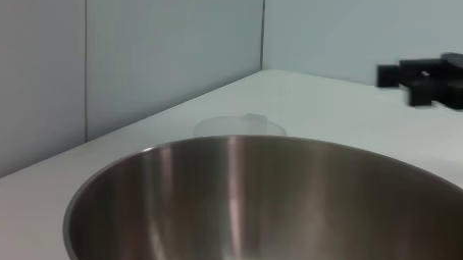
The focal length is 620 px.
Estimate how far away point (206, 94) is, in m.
0.85
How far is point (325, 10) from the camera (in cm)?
92.5
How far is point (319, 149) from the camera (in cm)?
42.4
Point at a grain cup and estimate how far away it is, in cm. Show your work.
Location: (239, 125)
Edges: (195, 126), (276, 124)
Apparent size = √((276 − 195)² + (126 − 124)²) = 81 px
Physical size ≈ 9.5 cm
Depth = focal length × physical size ÷ apparent size = 620 × 9.5 ÷ 81 = 72.7 cm
